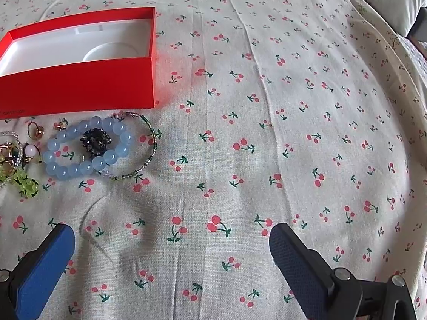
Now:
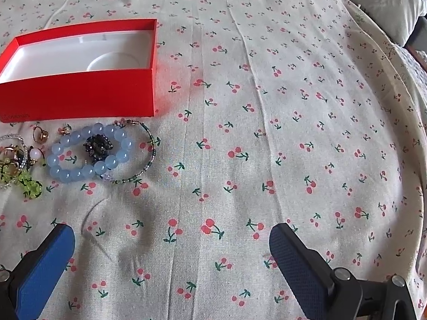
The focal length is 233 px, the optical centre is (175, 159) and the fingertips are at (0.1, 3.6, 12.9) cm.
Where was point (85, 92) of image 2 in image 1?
[82, 84]
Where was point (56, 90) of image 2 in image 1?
[52, 83]
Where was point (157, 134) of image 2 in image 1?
[157, 126]
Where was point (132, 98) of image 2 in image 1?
[131, 89]
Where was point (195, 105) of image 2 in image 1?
[197, 95]
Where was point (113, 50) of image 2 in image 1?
[111, 40]
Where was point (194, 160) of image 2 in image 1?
[197, 153]
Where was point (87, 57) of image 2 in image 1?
[84, 48]
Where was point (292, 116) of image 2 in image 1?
[298, 106]
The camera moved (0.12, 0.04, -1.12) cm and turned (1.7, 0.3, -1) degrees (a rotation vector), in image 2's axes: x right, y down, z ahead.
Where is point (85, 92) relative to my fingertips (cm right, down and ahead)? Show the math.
In image 1: (82, 84)
Lens distortion: too large to triangulate
Depth by eye ≈ 18.9 cm
Right of the camera ≈ -7.9 cm
Down from the camera ≈ -5.9 cm
Offset = (right, down, depth) − fingertips = (-7.9, -5.9, 18.9) − (0.1, 3.6, 12.9) = (-8.0, -9.5, 6.0) cm
Between the fingers? no
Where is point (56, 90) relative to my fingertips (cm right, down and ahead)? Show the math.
In image 1: (52, 83)
Lens distortion: too large to triangulate
Depth by eye ≈ 18.2 cm
Right of the camera ≈ -10.5 cm
Down from the camera ≈ -6.2 cm
Offset = (right, down, depth) − fingertips = (-10.5, -6.2, 18.2) − (0.1, 3.6, 12.9) = (-10.6, -9.8, 5.3) cm
Between the fingers? no
